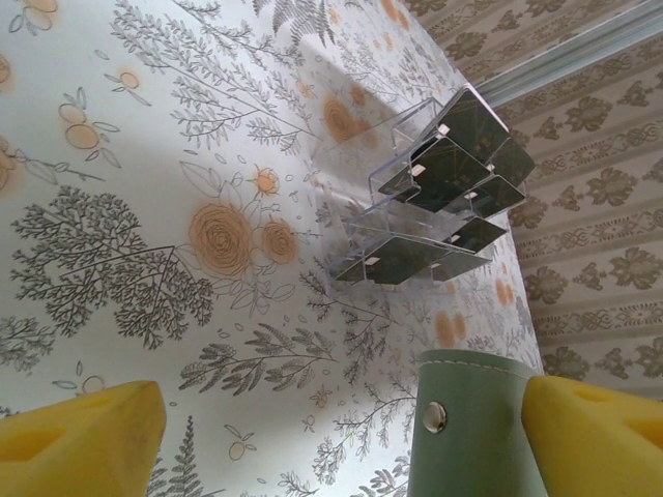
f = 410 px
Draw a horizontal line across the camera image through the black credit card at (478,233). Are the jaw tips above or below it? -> In the camera image, the jaw tips are below the black credit card at (478,233).
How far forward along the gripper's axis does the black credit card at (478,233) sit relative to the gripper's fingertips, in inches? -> The black credit card at (478,233): 10 inches.
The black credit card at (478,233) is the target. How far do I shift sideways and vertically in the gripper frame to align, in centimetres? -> Move 12 centimetres right and 7 centimetres down.
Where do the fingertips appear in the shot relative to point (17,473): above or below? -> The fingertips appear above point (17,473) in the shot.
